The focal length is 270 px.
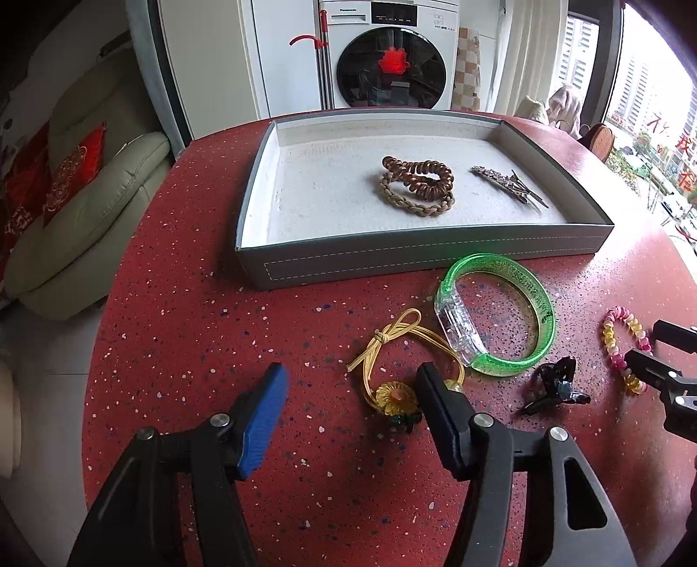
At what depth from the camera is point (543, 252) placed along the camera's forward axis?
0.16 m

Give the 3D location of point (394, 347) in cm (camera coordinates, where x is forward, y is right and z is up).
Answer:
(13.6, 2.2, -2.5)

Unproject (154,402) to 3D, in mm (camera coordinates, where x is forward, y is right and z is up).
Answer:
(120, -118, -62)

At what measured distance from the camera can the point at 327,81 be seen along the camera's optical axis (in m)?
0.74

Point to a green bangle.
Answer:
(543, 305)

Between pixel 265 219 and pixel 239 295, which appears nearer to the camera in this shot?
pixel 239 295

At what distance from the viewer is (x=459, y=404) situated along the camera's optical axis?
8.3cm

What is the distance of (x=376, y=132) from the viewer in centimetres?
26.9

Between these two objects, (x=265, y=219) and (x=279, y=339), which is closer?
(x=279, y=339)

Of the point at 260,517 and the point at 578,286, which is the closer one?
the point at 260,517

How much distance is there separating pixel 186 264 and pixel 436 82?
1308mm

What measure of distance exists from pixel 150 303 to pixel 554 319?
270 millimetres

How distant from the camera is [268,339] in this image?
141mm

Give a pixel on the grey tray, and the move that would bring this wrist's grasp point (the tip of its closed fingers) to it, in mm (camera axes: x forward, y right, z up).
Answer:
(414,262), offset (21, 37, 55)

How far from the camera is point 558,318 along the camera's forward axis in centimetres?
13.9

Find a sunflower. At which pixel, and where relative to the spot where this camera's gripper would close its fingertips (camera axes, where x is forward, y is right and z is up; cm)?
(392, 395), offset (-1.5, 1.9, -0.9)

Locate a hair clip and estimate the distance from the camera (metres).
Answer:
(510, 183), 0.200 metres

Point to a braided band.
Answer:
[418,183]

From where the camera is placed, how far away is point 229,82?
0.59 meters

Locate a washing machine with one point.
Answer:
[392,66]

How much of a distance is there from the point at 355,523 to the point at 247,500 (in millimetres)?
51

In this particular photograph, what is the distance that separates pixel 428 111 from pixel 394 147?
7.3 cm

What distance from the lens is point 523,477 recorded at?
0.299ft
